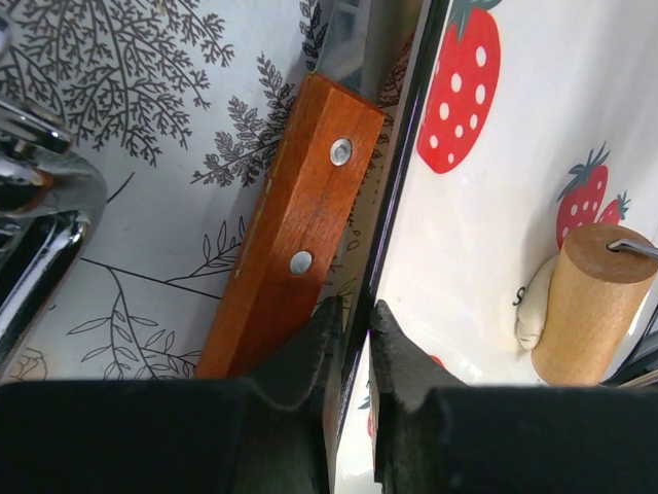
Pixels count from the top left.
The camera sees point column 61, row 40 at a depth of 8.3 centimetres.
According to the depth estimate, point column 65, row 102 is 8.7 centimetres from the camera.
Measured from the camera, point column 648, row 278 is 19.9 centimetres away.
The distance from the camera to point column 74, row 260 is 9.1 centimetres.
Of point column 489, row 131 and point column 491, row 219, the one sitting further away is point column 491, row 219.
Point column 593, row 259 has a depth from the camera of 21.0 centimetres.
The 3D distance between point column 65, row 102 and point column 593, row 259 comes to 22.2 centimetres.
